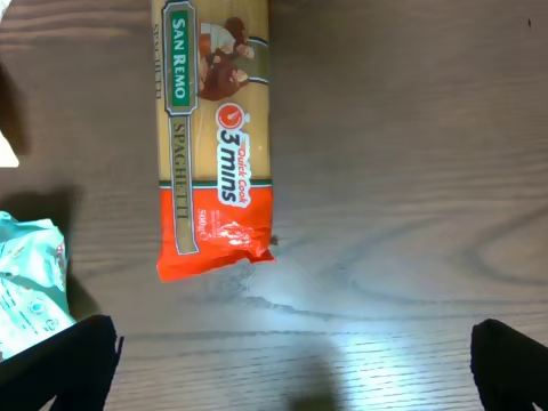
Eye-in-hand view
**Estimate depth: point (43, 136). Reply in plain English.**
Close to 309 millimeters.

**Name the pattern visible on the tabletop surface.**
Wood grain.

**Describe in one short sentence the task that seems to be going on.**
A gripper seems to be positioned to pick up a packaged item from a table.

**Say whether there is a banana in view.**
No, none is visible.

